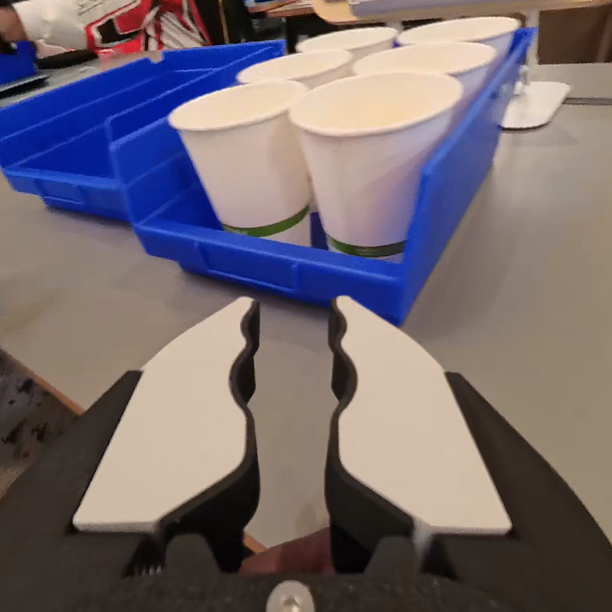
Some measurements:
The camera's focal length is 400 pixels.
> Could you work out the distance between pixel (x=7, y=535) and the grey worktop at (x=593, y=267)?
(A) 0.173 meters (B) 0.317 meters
B
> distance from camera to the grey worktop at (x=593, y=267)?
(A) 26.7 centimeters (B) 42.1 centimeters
A
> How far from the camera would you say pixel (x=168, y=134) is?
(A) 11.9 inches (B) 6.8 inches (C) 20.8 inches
A
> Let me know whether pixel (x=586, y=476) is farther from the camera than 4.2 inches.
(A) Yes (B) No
A
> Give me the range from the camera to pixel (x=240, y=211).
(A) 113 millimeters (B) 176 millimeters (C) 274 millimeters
C
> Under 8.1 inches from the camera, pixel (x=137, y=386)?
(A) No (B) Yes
B
